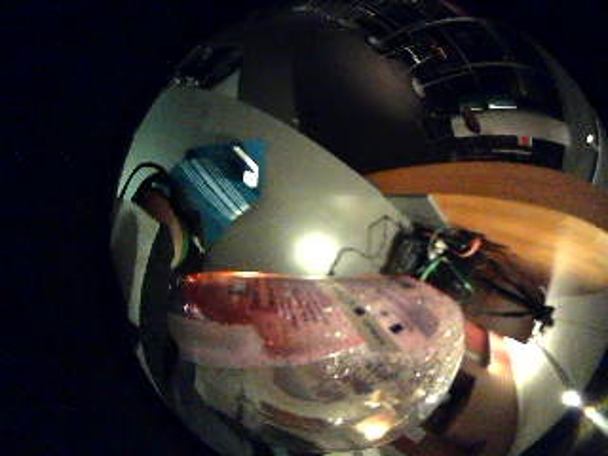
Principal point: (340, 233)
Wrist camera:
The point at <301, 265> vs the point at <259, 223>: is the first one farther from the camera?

Yes

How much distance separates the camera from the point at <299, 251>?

The estimated depth of the point at <299, 251> from the camera is 44.5 cm.

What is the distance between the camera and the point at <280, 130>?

The point at <280, 130> is at a depth of 34.7 cm.

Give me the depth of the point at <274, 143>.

From where the picture was taken, the point at <274, 143> is about 35.0 cm away.

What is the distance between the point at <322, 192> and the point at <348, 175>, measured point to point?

The estimated distance from the point at <348, 175> to the point at <322, 192> is 11.5 cm.

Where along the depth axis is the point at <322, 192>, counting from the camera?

Looking through the camera, the point at <322, 192> is about 44.3 cm away.

